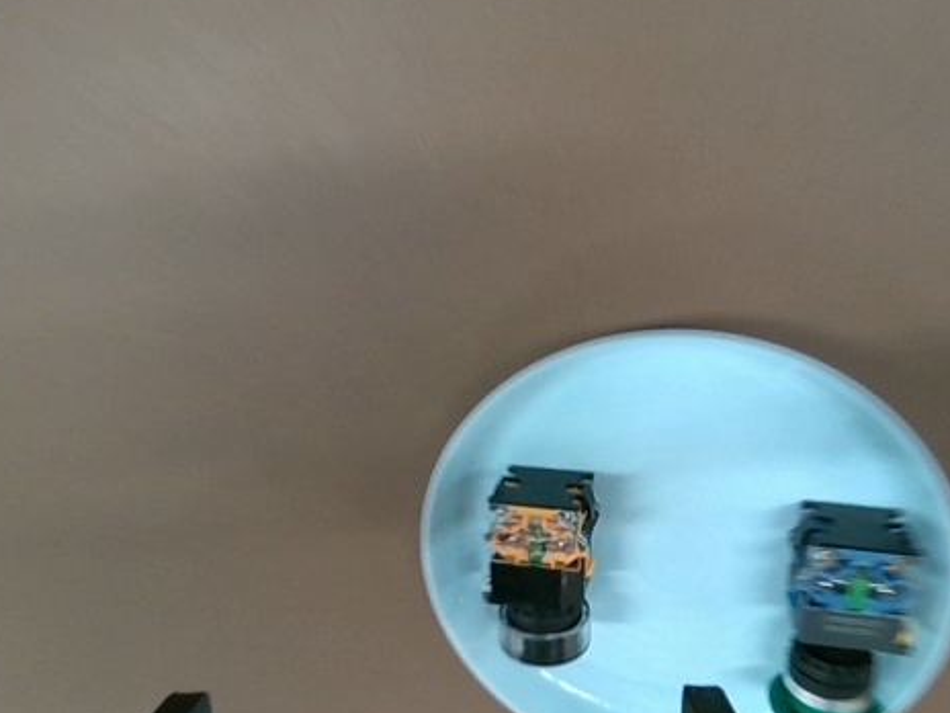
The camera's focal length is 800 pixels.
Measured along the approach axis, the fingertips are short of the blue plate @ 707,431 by 10.8 centimetres.
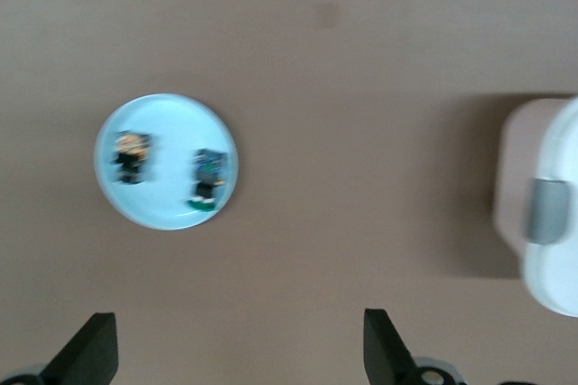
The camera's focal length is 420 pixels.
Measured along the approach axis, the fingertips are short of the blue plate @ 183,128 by 39.9 centimetres.
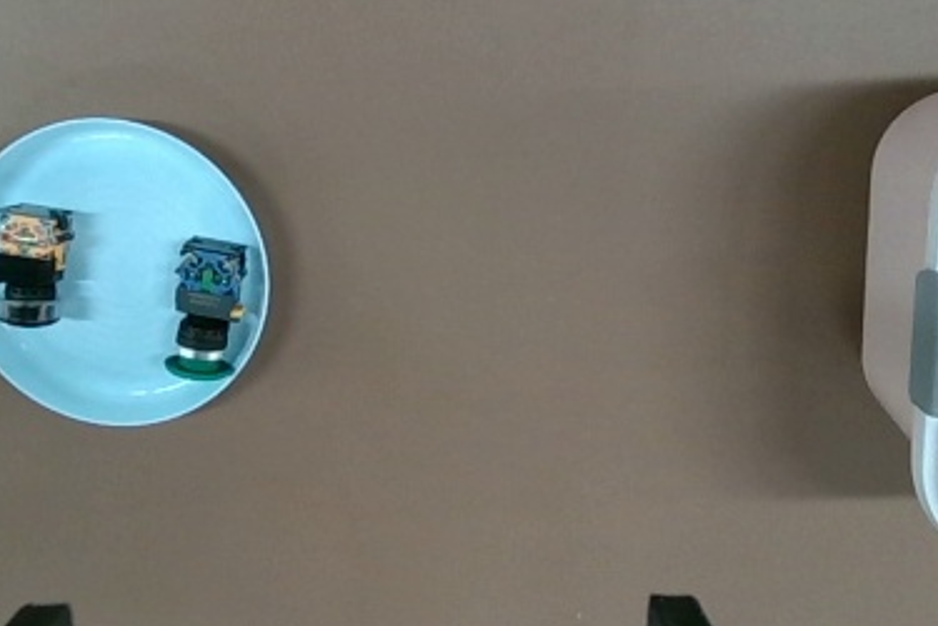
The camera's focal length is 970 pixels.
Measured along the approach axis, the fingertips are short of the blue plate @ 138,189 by 40.2 centimetres.
